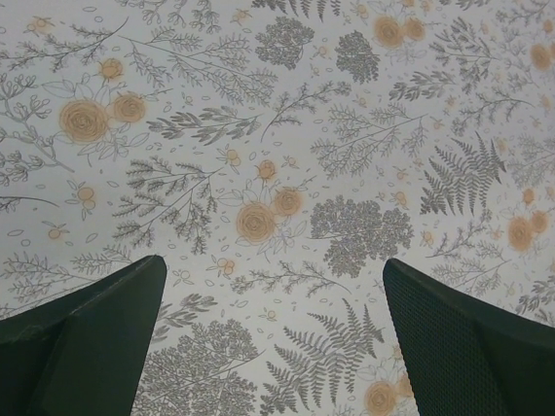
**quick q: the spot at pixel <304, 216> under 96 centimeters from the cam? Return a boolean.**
true

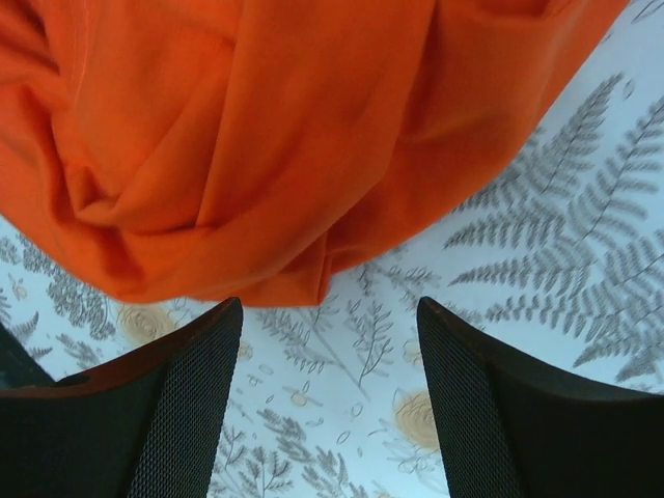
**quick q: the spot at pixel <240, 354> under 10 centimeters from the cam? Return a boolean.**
false

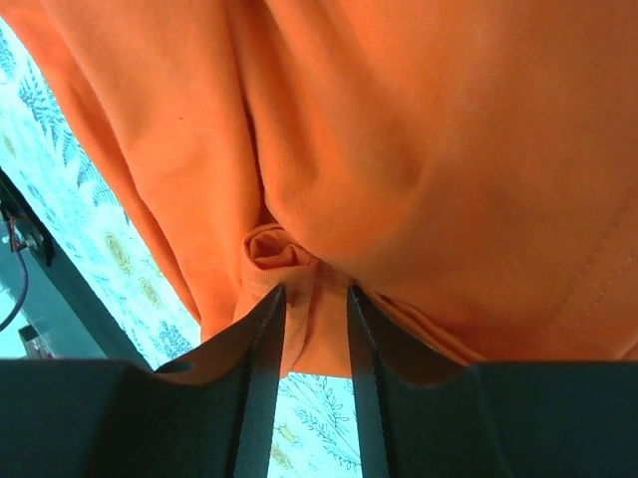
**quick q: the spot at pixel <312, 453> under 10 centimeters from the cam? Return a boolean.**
false

